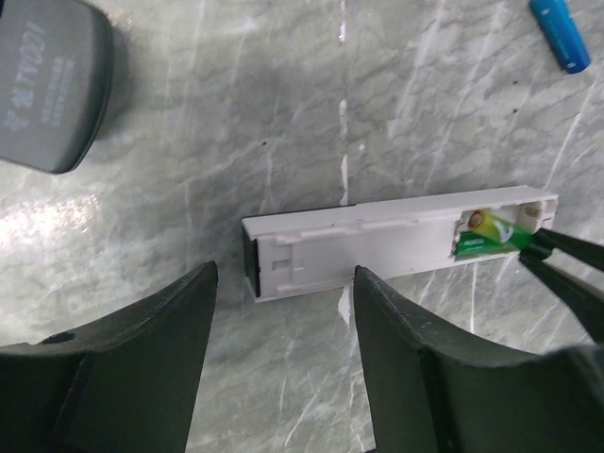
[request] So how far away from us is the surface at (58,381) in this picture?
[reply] 53 mm
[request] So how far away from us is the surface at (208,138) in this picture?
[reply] 138 mm
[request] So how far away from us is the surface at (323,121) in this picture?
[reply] 150 mm
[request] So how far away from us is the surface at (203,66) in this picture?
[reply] 129 mm
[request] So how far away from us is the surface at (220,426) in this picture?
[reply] 188 mm
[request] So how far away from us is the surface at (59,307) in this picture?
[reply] 142 mm
